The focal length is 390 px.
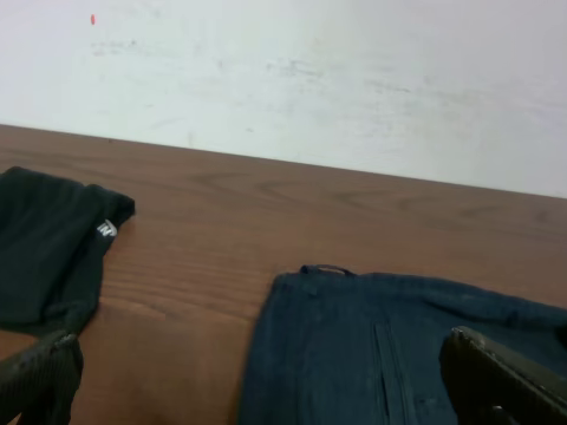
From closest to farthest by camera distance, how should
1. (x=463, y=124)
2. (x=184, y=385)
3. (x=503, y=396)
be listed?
(x=503, y=396) < (x=184, y=385) < (x=463, y=124)

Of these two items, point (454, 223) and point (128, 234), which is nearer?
point (128, 234)

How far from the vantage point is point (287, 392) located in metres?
0.26

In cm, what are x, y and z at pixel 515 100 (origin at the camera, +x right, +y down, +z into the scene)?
(34.7, -16.7, 58.9)

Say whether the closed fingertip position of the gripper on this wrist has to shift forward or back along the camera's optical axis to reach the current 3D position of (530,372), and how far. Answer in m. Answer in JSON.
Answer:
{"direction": "back", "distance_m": 0.021}

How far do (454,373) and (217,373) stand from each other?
0.705 ft

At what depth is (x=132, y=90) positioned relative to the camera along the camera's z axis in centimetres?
53.0

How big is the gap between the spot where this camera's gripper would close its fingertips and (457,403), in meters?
0.05

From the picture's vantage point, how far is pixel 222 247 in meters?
0.40

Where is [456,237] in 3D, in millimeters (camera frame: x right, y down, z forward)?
(225, 33, 511)

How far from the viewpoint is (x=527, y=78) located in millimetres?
574

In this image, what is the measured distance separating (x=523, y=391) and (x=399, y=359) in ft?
0.82

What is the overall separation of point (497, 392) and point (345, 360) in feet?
0.75

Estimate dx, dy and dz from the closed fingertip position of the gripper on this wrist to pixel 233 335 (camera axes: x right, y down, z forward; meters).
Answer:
(-0.034, 0.064, 0.208)

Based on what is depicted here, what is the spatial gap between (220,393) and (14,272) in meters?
0.19

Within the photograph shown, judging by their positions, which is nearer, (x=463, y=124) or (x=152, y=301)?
(x=152, y=301)

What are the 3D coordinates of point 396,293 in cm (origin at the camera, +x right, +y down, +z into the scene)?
(10.4, 7.5, 36.0)

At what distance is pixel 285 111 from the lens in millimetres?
566

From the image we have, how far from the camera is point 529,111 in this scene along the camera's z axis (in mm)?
601

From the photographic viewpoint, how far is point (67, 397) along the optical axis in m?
0.09

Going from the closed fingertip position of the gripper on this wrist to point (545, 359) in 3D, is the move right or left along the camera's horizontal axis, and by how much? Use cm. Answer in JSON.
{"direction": "right", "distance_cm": 23.8}

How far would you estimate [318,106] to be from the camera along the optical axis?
566mm

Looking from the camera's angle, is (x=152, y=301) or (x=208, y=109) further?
(x=208, y=109)

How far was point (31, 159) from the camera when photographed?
46.9 centimetres

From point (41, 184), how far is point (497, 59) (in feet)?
1.98

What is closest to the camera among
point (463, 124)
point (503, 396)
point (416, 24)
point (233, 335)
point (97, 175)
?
point (503, 396)

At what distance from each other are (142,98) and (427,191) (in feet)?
1.49
